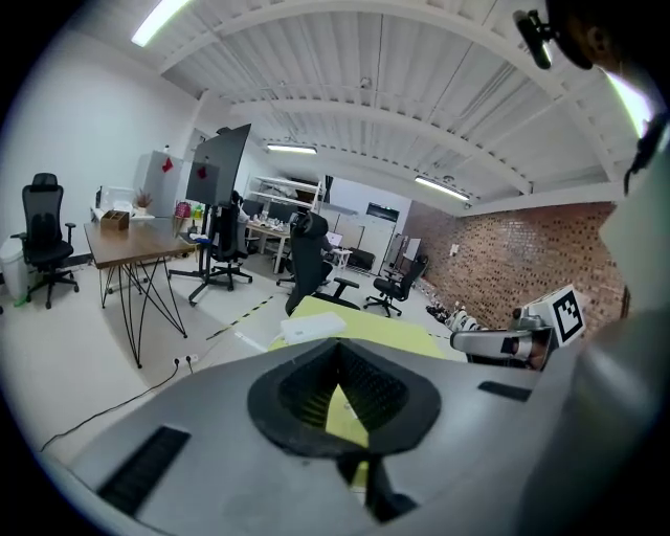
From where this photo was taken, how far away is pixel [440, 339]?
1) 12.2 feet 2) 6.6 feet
2)
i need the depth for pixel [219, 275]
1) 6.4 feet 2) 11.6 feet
1)
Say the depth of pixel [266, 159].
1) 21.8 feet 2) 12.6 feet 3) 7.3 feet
2)
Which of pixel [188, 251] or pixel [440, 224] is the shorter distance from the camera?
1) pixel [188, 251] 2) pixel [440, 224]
1)
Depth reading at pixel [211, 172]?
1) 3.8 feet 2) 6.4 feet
1)
